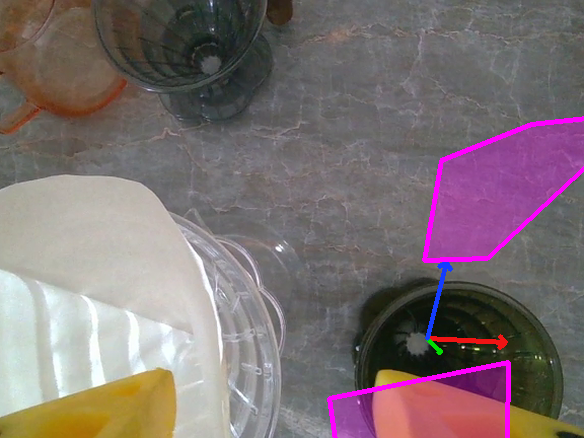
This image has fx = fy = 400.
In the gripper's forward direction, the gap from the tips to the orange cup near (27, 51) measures 11.5in.
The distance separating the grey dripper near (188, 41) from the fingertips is 11.1in.
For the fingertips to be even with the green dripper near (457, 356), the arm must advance 5.4in.
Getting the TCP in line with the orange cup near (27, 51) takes 8.1in left and 2.8in up.
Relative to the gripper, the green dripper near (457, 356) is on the right.
